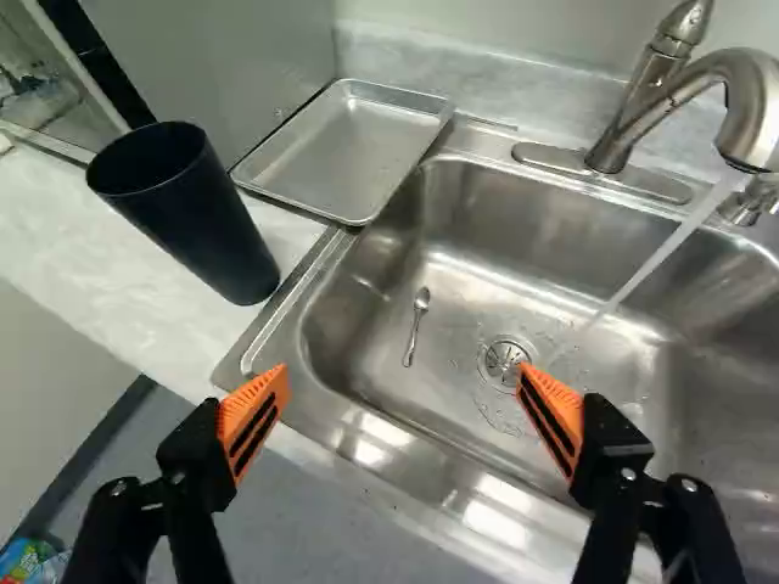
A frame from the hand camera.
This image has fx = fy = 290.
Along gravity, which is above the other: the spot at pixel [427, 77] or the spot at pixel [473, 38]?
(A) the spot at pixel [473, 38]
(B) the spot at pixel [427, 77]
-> A
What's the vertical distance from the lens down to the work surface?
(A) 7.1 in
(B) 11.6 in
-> B
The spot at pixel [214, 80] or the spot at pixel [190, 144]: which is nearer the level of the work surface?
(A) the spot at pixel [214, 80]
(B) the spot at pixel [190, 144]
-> A
